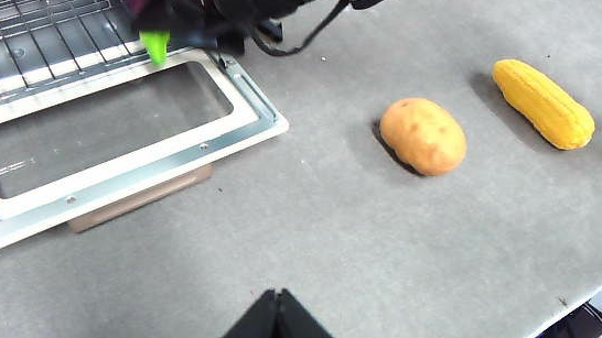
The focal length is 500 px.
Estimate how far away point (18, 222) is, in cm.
39.6
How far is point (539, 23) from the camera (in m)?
0.671
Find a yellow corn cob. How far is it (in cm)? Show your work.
Location: (562, 121)
Opposite edges: (495, 64), (587, 142)
Apparent span = √((587 − 495)² + (142 − 64)²) = 121 px
Real span ≈ 13.5 cm
Depth = focal length × real span ÷ apparent span = 500 × 13.5 ÷ 121 = 55.8 cm
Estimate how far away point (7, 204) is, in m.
0.405
